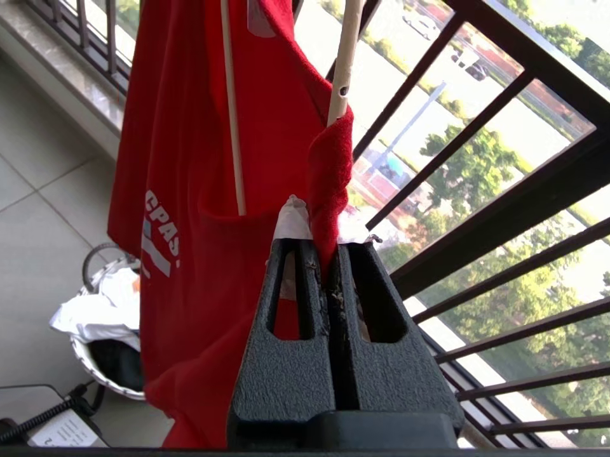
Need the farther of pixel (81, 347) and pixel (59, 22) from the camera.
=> pixel (59, 22)
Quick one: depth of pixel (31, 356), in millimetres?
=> 1060 millimetres
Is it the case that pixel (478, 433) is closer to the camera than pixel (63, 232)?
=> yes
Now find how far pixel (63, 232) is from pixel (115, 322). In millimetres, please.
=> 533 millimetres
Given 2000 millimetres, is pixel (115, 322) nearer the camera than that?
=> yes
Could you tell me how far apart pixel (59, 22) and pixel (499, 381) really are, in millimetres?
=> 1643 millimetres
